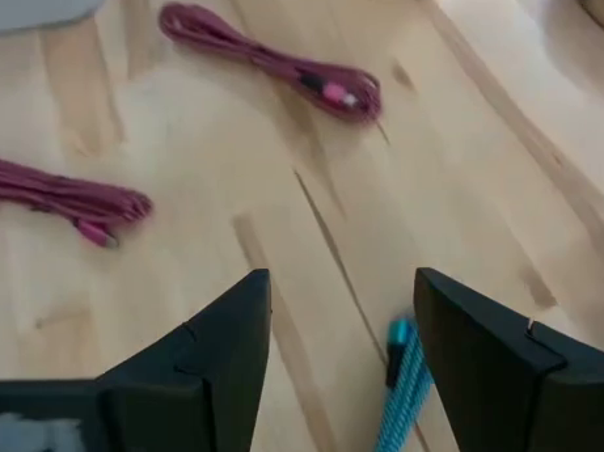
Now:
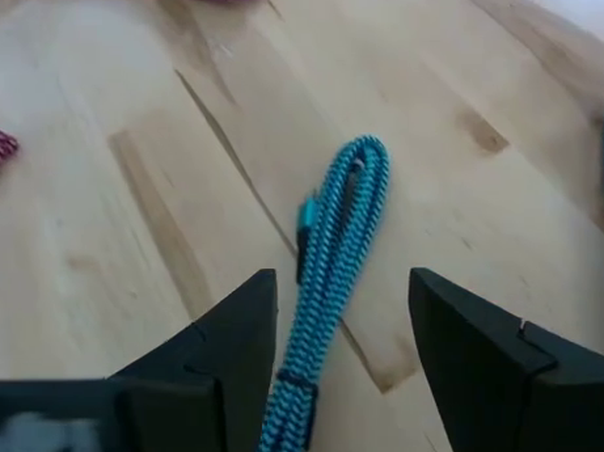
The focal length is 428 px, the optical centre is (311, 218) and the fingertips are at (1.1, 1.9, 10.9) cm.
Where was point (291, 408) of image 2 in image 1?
out of view
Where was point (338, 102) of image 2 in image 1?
[428, 233]
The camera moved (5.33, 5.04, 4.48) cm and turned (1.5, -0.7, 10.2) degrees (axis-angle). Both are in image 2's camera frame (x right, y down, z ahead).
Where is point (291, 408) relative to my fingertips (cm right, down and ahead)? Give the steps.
Same point in image 1: out of view, so can't triangulate
Depth by eye: about 12.4 cm
Right of the camera = (x - centre x) * depth / focal length = (291 - 311) * 12.4 / 428 = -0.6 cm
Down from the camera = (y - centre y) * depth / focal length = (408 - 218) * 12.4 / 428 = 5.5 cm
Offset = (right, down, depth) - fingertips = (-0.6, 5.5, 12.4) - (1.1, 1.9, 10.9) = (-1.7, 3.6, 1.5) cm
Is that point where the fingertips would close? no
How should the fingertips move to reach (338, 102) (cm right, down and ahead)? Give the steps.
Same point in image 1: (428, 233)
Lens distortion: small
Without the rotation = (428, 233) rotated by (-1.5, 0.7, -10.2) degrees = (435, 223)
Parallax in y = 223 - 102 = 121 px
Pixels from centre = 223 - 218 = 5 px
Depth = (focal length * move down - pixels from centre * move ahead) / parallax = (428 * 5.04 - 5 * 4.48) / 121 = (2157.12 - 22.4) / 121 = 2134.72 / 121 = 17.6 cm
Right of the camera = (x - centre x) * depth / focal length = (338 - 311) * 17.6 / 428 = 1.1 cm
Down from the camera = (y - centre y) * depth / focal length = (102 - 218) * 17.6 / 428 = -4.8 cm
Offset = (right, down, depth) - fingertips = (1.1, -4.8, 17.6) - (1.1, 1.9, 10.9) = (0.0, -6.7, 6.7) cm
Is that point where the fingertips would close? no
